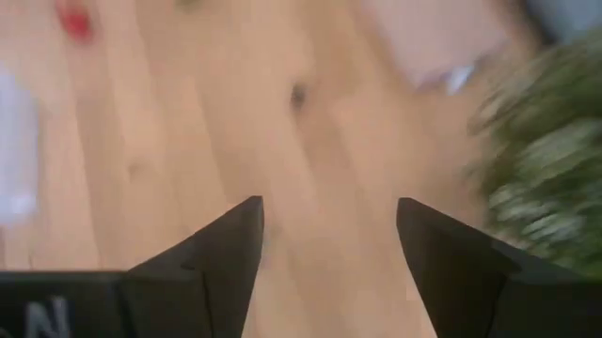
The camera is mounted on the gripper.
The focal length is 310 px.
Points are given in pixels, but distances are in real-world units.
distance the spot at (340, 306) to the spot at (524, 14) ... 37.8 cm
more distant of the spot at (340, 306) / the spot at (421, 228) ... The spot at (340, 306)
true distance the spot at (154, 207) to the spot at (114, 17) ... 24.8 cm
range to the spot at (524, 14) ... 34.3 cm
the spot at (154, 207) z-depth ... 31.2 cm
